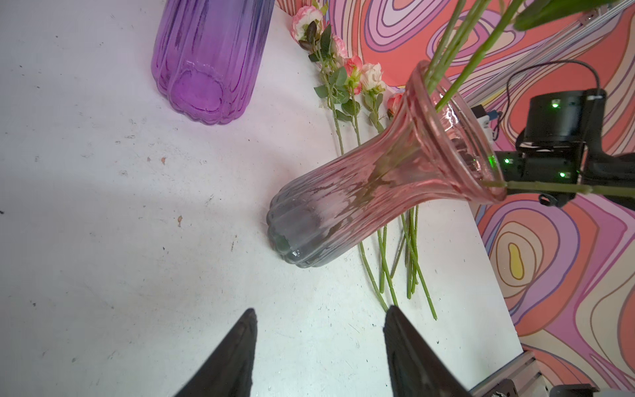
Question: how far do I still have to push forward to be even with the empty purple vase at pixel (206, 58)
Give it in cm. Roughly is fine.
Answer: Approximately 18 cm

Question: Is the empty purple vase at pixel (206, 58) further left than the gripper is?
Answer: Yes

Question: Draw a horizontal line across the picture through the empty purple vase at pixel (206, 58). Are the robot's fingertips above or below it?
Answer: Below

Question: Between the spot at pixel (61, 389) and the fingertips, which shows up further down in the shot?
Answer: The spot at pixel (61, 389)

